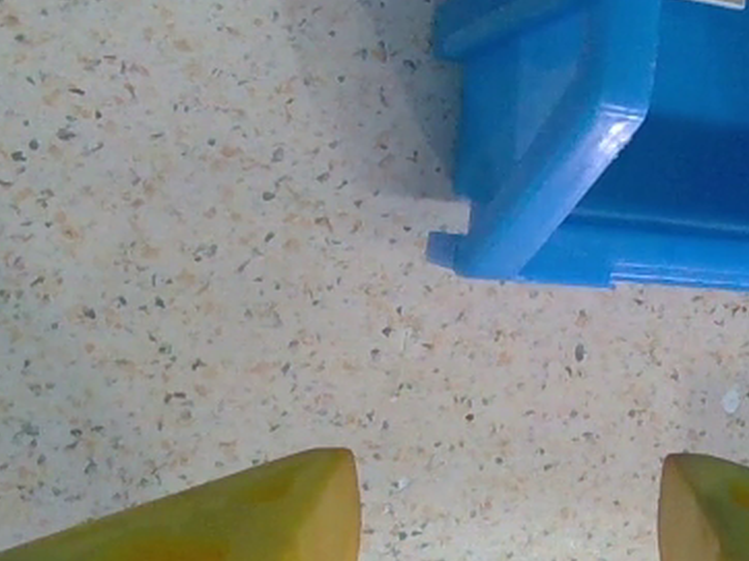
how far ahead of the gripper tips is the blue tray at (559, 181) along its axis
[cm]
About 7.3 cm.
